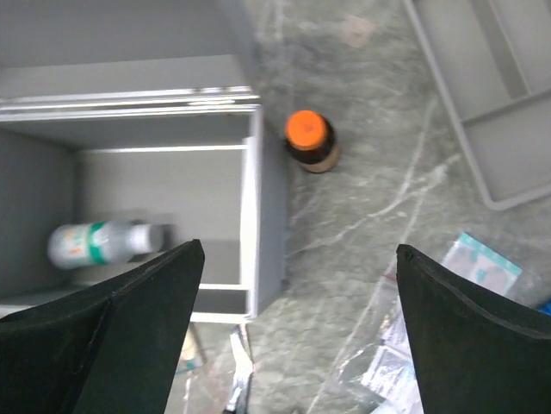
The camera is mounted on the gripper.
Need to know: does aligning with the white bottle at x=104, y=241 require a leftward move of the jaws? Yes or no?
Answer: Yes.
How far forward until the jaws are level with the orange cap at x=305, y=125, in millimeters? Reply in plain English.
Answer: Along the gripper's pointing direction, the orange cap at x=305, y=125 lies ahead of the fingertips by 153 mm.
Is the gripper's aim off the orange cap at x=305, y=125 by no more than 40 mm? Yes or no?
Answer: No.
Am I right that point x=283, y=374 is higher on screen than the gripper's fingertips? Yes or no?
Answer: No.
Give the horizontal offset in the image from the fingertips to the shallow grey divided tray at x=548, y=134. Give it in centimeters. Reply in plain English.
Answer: The off-center distance of the shallow grey divided tray at x=548, y=134 from the gripper centerline is 23.6 cm to the right.
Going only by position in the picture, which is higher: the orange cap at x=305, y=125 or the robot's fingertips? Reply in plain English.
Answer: The orange cap at x=305, y=125 is higher in the picture.
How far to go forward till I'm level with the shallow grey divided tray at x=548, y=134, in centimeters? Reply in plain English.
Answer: The axial distance from the jaws to the shallow grey divided tray at x=548, y=134 is 20.4 cm.
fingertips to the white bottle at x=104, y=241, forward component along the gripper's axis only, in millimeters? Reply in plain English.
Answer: In the pointing direction, the distance still to close between the jaws and the white bottle at x=104, y=241 is 121 mm.
